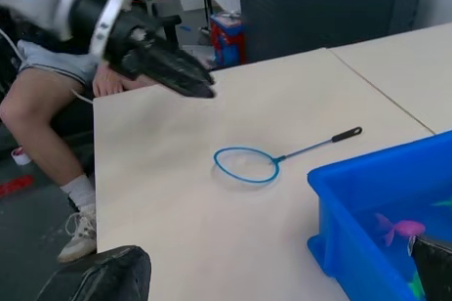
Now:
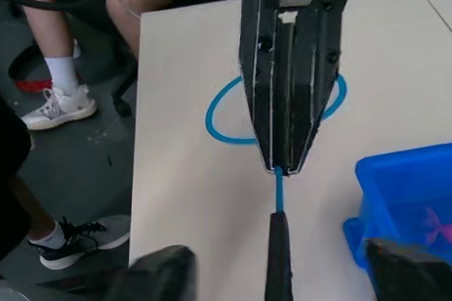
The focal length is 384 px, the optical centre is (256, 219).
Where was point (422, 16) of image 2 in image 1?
[343, 76]
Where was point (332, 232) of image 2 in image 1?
[297, 251]
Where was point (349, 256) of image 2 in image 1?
[318, 269]
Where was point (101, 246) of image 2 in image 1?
out of view
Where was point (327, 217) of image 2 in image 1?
[290, 238]
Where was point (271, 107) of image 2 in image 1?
moved
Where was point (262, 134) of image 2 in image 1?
moved
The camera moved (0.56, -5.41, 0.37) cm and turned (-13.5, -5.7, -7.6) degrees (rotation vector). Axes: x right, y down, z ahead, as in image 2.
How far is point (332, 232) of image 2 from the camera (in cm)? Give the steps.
In image 1: (297, 251)
Lens distortion: small
Corrected for the turn = (297, 251) rotated by (13.5, 5.7, 7.6) degrees = (338, 168)
Shift in y = 168 − 232 = -64 px
Pixels from centre = 168 − 219 = -51 px
Depth = (focal length × move down − pixels from centre × move ahead) ÷ shift = (384 × (-5.41) − (-51) × 0.37) ÷ (-64) = (-2077.44 − (-18.87)) ÷ (-64) = -2058.57 ÷ (-64) = 32.2 cm
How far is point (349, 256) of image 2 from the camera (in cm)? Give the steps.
In image 1: (318, 269)
Lens distortion: small
Corrected for the turn = (318, 269) rotated by (13.5, 5.7, 7.6) degrees = (356, 189)
Shift in y = 189 − 256 = -67 px
Pixels from centre = 189 − 219 = -30 px
Depth = (focal length × move down − pixels from centre × move ahead) ÷ shift = (384 × (-5.41) − (-30) × 0.37) ÷ (-67) = (-2077.44 − (-11.1)) ÷ (-67) = -2066.34 ÷ (-67) = 30.8 cm
